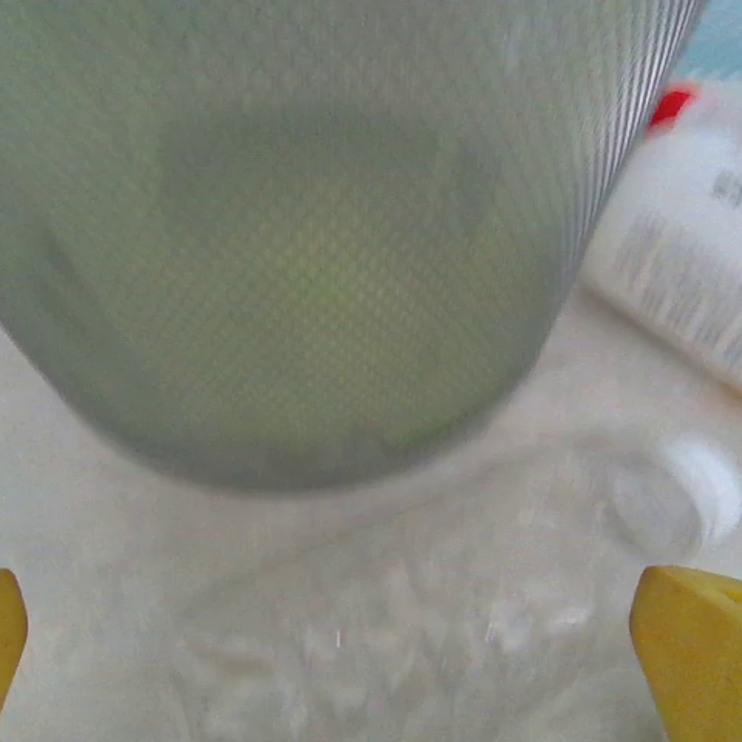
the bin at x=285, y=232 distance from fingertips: 6.4 cm
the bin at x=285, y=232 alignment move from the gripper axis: 0.7 cm left, 4.7 cm up
